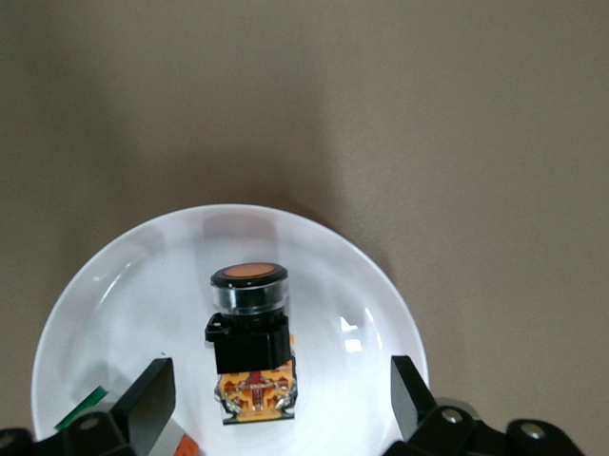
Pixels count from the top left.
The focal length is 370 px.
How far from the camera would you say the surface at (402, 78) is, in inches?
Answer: About 7.1 inches from the camera.
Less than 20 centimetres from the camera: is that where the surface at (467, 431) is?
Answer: yep
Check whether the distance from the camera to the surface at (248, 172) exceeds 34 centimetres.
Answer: nope
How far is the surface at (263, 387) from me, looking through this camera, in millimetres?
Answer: About 157 millimetres from the camera.
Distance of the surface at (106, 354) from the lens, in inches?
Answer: Close to 7.2 inches.
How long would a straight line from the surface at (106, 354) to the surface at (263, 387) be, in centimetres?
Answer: Roughly 8.6 centimetres.
